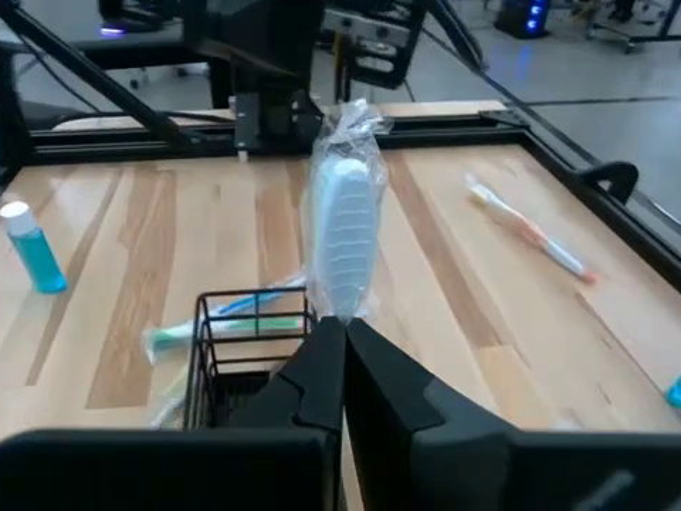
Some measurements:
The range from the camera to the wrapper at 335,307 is 9.3 centimetres.
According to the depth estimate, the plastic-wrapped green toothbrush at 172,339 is 37.3 centimetres from the camera.
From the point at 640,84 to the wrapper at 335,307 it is 452.9 centimetres.
